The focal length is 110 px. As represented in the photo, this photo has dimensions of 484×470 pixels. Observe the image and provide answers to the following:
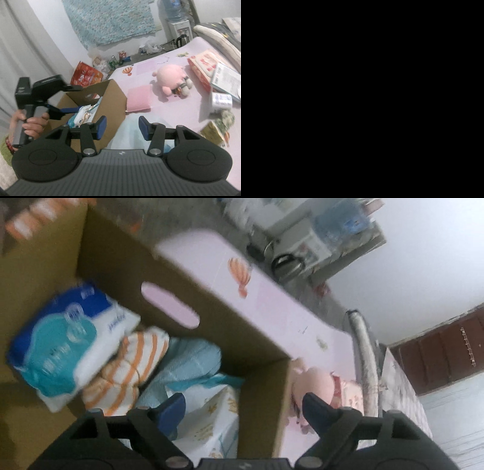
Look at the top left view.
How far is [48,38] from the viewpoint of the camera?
3.736 ft

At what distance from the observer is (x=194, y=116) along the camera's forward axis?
0.853 feet

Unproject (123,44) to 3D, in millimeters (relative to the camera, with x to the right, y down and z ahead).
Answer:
(21, -766, 1749)

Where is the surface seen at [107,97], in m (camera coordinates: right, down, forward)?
(-0.039, 0.018, 0.312)

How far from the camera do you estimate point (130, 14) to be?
1.385 metres

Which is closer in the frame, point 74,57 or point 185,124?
point 185,124

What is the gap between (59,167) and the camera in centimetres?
3.9

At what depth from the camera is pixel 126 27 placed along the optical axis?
5.028 feet

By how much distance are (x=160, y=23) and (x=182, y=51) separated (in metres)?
1.288

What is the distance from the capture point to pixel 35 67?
113.7 centimetres

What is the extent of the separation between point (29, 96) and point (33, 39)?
1.509m

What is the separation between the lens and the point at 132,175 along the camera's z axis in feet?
0.131

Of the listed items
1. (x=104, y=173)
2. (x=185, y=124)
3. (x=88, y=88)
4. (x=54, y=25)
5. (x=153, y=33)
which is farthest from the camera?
(x=153, y=33)

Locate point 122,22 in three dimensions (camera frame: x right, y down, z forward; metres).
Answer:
(0.015, -1.038, 1.481)

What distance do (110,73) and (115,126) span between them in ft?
4.837

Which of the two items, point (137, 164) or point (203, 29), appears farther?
point (203, 29)

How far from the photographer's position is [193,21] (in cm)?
114.6

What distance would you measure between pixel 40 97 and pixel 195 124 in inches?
15.56

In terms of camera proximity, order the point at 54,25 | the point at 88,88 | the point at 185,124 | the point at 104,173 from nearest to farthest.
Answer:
the point at 104,173 → the point at 185,124 → the point at 88,88 → the point at 54,25

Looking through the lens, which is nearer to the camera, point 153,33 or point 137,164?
point 137,164

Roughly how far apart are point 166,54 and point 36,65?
4.980 ft

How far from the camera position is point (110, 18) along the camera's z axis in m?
1.449

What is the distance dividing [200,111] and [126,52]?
174.3 centimetres
